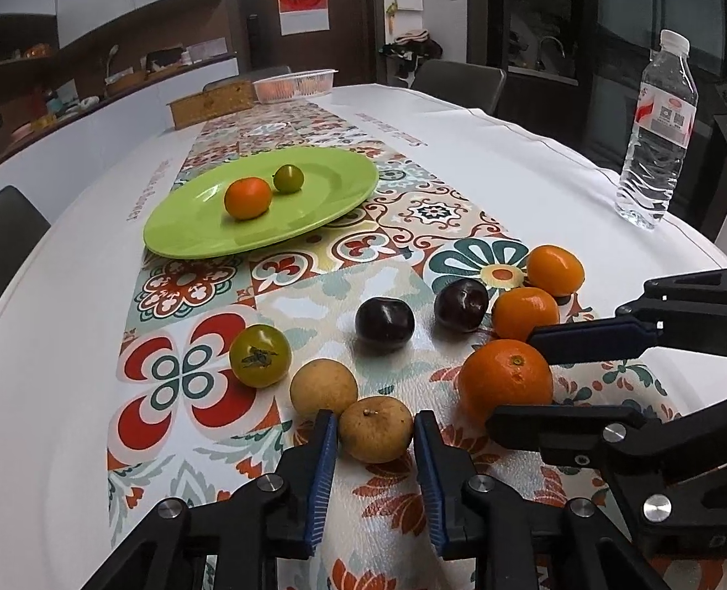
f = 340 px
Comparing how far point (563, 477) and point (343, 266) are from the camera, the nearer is point (563, 477).
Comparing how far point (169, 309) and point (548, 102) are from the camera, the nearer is point (169, 309).
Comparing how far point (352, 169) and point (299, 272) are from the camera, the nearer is point (299, 272).
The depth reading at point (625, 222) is 27.1 cm.
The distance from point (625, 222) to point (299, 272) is 32.2 cm.
